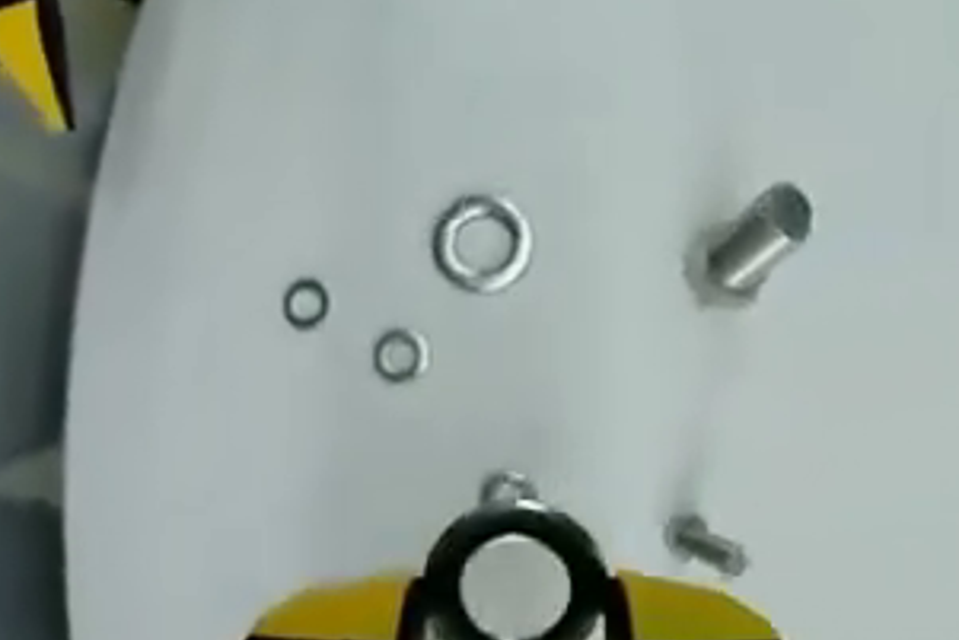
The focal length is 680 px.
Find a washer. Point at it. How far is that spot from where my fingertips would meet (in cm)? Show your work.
Where the fingertips would meet: pixel (508, 594), depth ≈ 12.5 cm
Washer: pixel (476, 208), depth ≈ 25.1 cm
Ahead = object depth − fingertip depth = 25.1 − 12.5 = 12.6 cm
Right of the fingertips ≈ -0.9 cm
Down from the fingertips ≈ -9.0 cm
Total distance = √(ahead² + right² + down²) = √(12.6² + (-0.9)² + (-9.0)²) = 15.5 cm
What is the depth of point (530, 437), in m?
0.232
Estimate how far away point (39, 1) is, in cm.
16.7
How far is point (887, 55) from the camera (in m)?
0.262
